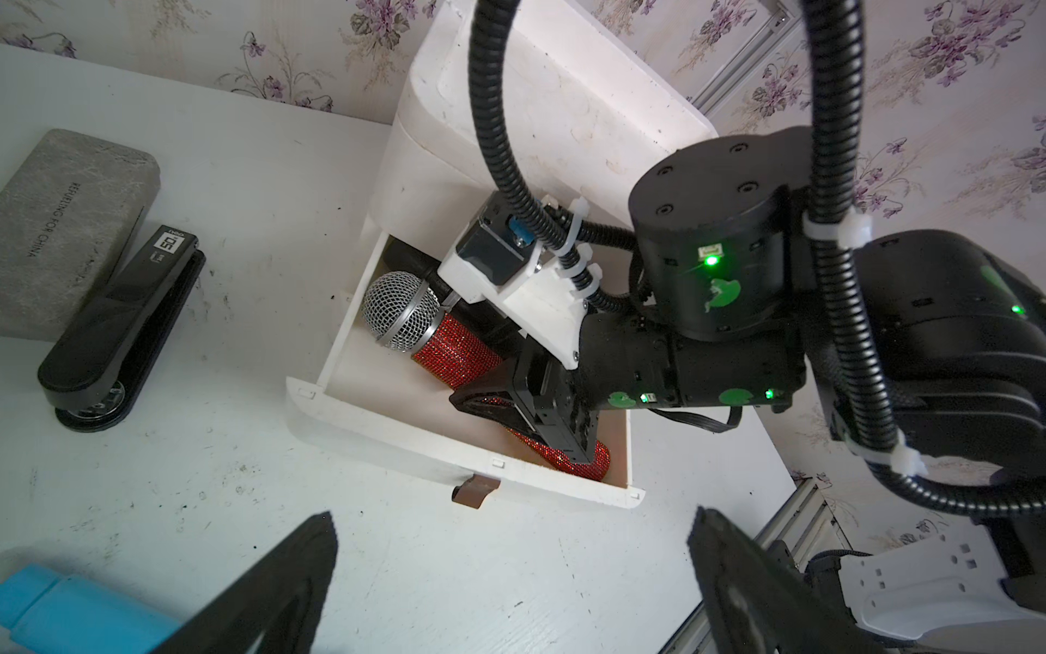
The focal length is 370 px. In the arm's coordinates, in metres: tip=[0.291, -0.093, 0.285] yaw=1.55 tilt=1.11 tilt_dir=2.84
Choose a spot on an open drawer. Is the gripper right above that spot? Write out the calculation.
Open drawer: at (396, 429)
Where the gripper would land: (353, 559)
Gap right in the image ≈ -0.013 m (measured parallel to the ground, though from here the point appears right of the landing spot)
Gap up in the image ≈ 0.055 m
Image right, in the arm's axes = (cos(yaw), sin(yaw)) = (cos(1.55), sin(1.55)) = (0.021, 1.000)
Image up, in the arm's axes = (-sin(yaw), cos(yaw)) = (-1.000, 0.021)
Move = gap right × image right + gap up × image up = -0.013 × (0.021, 1.000) + 0.055 × (-1.000, 0.021) = (-0.055, -0.012) m
Goal = tip + move = (0.291, -0.093) + (-0.055, -0.012) = (0.236, -0.105) m
Distance to move = √((-0.055)² + (-0.012)²) = 0.056 m
Lined up (within 0.02 m)? 0.056 ≥ 0.02, so no
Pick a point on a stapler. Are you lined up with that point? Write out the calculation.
Stapler: at (123, 334)
Where the gripper would land: (353, 559)
Gap right in the image ≈ -0.179 m
Gap up in the image ≈ 0.117 m
Image right, in the arm's axes = (cos(yaw), sin(yaw)) = (cos(1.55), sin(1.55)) = (0.021, 1.000)
Image up, in the arm's axes = (-sin(yaw), cos(yaw)) = (-1.000, 0.021)
Move = gap right × image right + gap up × image up = -0.179 × (0.021, 1.000) + 0.117 × (-1.000, 0.021) = (-0.121, -0.177) m
Goal = tip + move = (0.291, -0.093) + (-0.121, -0.177) = (0.170, -0.270) m
Distance to move = √((-0.121)² + (-0.177)²) = 0.214 m
Lined up (within 0.02 m)? 0.214 ≥ 0.02, so no
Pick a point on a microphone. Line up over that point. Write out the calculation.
Microphone: at (447, 350)
Where the gripper would land: (353, 559)
Gap right in the image ≈ 0.015 m
Gap up in the image ≈ 0.113 m
Image right, in the arm's axes = (cos(yaw), sin(yaw)) = (cos(1.55), sin(1.55)) = (0.021, 1.000)
Image up, in the arm's axes = (-sin(yaw), cos(yaw)) = (-1.000, 0.021)
Move = gap right × image right + gap up × image up = 0.015 × (0.021, 1.000) + 0.113 × (-1.000, 0.021) = (-0.113, 0.017) m
Goal = tip + move = (0.291, -0.093) + (-0.113, 0.017) = (0.178, -0.076) m
Distance to move = √((-0.113)² + 0.017²) = 0.114 m
Lined up before moving (within 0.02 m)? 0.114 ≥ 0.02, so no
